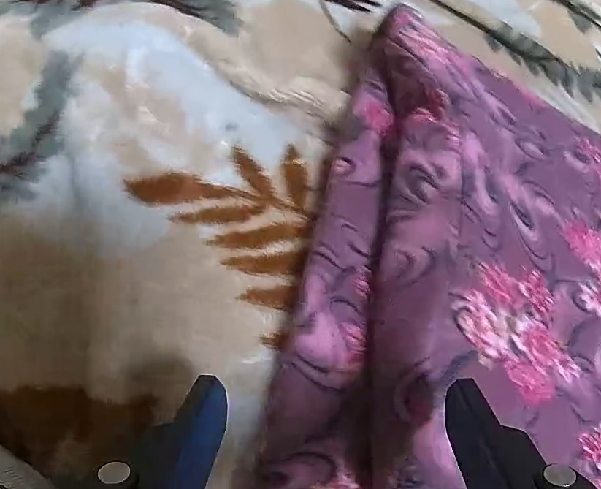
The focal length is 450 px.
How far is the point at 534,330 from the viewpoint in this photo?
0.149m

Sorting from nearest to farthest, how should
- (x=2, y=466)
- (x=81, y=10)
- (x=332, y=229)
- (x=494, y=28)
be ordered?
(x=2, y=466)
(x=332, y=229)
(x=81, y=10)
(x=494, y=28)

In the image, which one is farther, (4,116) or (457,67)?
(457,67)

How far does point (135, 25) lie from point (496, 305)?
180mm

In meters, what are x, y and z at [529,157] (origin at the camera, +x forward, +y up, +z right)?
(0.189, 0.043, 0.106)

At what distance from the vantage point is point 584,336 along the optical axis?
153mm

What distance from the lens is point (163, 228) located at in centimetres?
15.1

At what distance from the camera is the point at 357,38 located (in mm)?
246

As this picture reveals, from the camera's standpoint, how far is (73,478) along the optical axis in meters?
0.113

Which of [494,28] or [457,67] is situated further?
[494,28]

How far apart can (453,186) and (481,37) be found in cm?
20.6

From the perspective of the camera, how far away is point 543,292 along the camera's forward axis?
15.8 cm

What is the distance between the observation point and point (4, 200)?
5.36 inches

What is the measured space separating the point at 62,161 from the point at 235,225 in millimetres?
69

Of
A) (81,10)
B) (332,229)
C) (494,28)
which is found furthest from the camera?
(494,28)

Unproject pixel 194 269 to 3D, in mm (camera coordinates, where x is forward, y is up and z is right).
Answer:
(150, -8, -36)

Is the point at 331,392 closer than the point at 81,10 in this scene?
Yes

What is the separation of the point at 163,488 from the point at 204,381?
0.039 meters

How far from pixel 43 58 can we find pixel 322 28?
0.154m

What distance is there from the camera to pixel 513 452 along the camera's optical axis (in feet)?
0.252

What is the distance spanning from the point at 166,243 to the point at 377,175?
0.275 ft

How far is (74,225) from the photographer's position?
140 millimetres

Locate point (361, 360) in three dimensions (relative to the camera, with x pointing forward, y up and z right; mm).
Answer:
(140, -37, 19)
